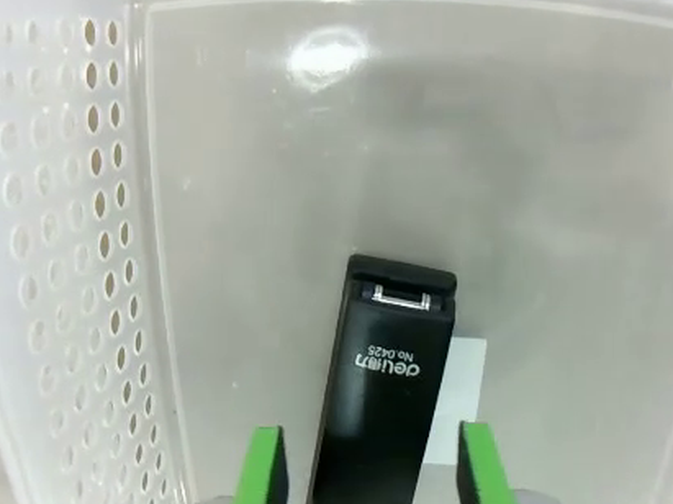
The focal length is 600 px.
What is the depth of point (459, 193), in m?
0.169
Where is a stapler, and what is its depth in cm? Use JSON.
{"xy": [370, 465], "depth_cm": 15.6}
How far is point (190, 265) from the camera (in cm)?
18.5
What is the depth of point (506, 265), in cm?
17.6
